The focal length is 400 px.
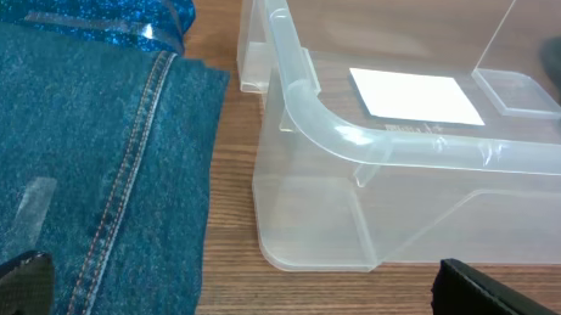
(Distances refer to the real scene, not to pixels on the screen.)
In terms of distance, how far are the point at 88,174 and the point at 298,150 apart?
120 millimetres

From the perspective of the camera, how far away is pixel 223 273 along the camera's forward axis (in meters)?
0.24

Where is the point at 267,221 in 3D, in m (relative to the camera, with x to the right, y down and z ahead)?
(-0.008, 0.037, 0.232)

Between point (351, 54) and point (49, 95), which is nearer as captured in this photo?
point (49, 95)

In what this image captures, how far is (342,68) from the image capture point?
410 millimetres

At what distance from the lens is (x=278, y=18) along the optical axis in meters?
0.19

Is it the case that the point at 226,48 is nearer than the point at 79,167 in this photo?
No

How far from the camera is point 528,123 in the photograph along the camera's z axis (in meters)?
0.43

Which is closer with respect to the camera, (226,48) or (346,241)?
(346,241)

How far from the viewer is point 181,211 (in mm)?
224

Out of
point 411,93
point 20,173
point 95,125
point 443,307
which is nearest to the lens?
point 443,307

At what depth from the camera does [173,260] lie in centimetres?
20.4

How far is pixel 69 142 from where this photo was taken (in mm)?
217

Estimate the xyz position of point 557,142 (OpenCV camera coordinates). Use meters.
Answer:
(0.274, -0.015, 0.416)

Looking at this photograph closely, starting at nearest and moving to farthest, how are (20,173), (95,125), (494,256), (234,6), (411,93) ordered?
(20,173) → (95,125) → (494,256) → (411,93) → (234,6)

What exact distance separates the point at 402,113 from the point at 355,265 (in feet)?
0.59

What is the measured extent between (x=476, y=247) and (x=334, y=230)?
0.334ft

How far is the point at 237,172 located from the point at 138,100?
3.46 inches

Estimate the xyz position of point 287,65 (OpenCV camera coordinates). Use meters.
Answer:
(0.003, -0.039, 0.165)

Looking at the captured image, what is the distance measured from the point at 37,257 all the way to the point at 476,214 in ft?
0.68

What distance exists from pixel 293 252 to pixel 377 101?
0.672ft

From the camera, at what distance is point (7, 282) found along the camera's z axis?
0.246ft

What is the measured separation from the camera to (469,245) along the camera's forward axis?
0.25 meters
